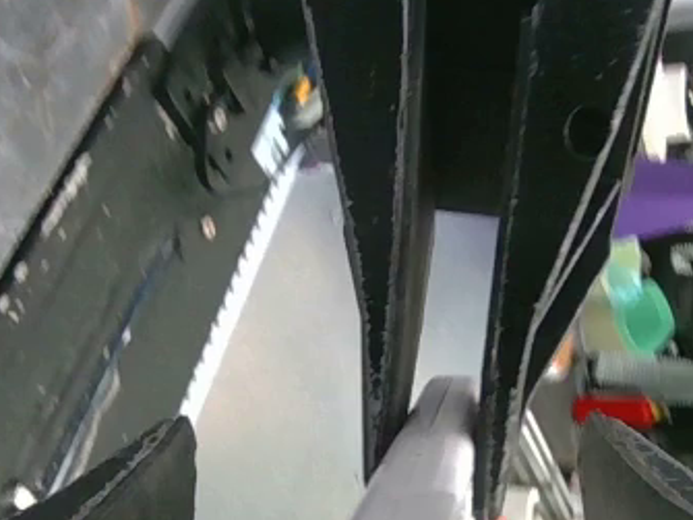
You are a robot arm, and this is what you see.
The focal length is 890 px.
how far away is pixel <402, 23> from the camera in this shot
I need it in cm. ~15.8 centimetres.
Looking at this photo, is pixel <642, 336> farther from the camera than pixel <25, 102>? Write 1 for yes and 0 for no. 1
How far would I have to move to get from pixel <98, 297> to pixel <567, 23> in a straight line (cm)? ~28.7 centimetres.
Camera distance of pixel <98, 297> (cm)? ~39.3 centimetres.
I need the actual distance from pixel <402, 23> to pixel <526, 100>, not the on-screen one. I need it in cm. ~2.6 centimetres.
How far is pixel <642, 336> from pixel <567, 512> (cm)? ~208.2 centimetres.
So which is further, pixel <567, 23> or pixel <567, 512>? Pixel <567, 512>.
